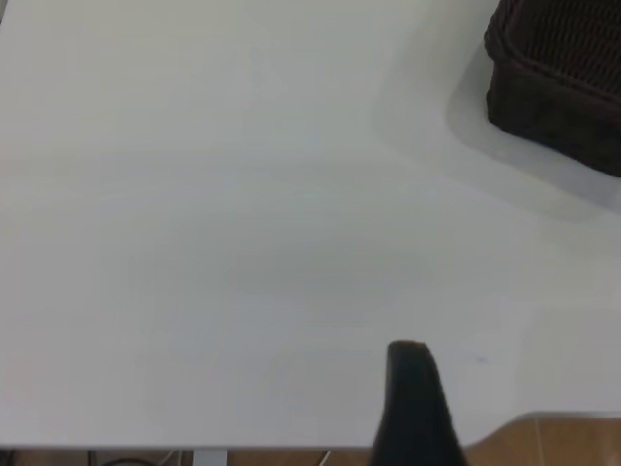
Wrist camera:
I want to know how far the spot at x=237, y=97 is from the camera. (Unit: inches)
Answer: About 22.9 in.
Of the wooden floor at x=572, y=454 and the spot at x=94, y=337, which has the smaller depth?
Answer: The spot at x=94, y=337.
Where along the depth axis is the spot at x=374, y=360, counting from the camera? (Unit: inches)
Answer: About 18.9 in.
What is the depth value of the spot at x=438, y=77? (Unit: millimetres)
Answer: About 594 mm.
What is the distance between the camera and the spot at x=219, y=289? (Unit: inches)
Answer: About 19.7 in.
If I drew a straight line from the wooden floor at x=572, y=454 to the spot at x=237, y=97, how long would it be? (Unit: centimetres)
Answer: About 116.6 cm.
